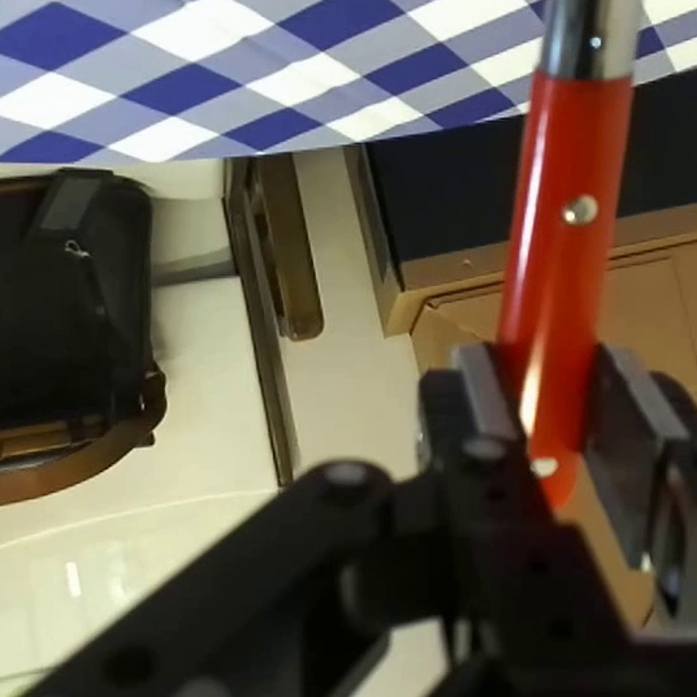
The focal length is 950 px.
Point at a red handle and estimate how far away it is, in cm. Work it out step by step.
Pixel: (576, 107)
Opposite edges: (506, 278), (600, 291)
Apparent size = √((600 − 506)² + (291 − 278)²) = 95 px
Physical size ≈ 1.4 cm
Distance = focal length × physical size / apparent size = 950 × 1.4 / 95 = 14.0 cm
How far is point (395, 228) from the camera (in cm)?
104.6
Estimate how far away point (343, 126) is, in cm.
54.1
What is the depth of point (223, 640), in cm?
9.1
